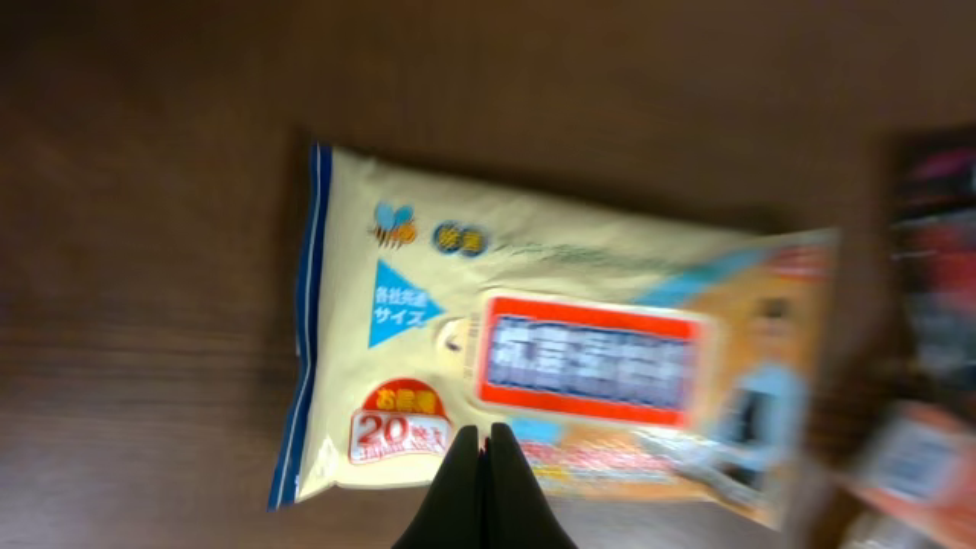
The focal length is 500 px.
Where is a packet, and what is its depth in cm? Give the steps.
Location: (601, 327)
Endpoints: (297, 326), (806, 387)
Size in the image = √((806 − 297)² + (387 − 326)²) = 513 px
True size ≈ 21.4 cm
Distance = focal length × true size / size in the image = 500 × 21.4 / 513 = 20.9 cm
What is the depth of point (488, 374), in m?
0.192
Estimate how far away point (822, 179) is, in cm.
23.9
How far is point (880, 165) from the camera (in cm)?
24.3
